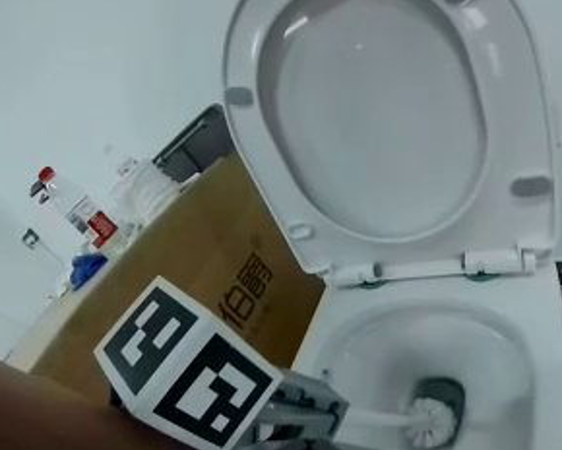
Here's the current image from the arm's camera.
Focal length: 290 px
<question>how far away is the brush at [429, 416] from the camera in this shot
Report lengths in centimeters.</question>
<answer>approximately 33.3 cm</answer>
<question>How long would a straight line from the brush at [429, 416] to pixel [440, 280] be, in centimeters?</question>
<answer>approximately 20.6 cm</answer>
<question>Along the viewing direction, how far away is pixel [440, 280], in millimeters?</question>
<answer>approximately 369 mm</answer>
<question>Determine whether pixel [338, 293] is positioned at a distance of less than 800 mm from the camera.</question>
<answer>yes</answer>
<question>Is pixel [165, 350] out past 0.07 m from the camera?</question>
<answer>yes</answer>
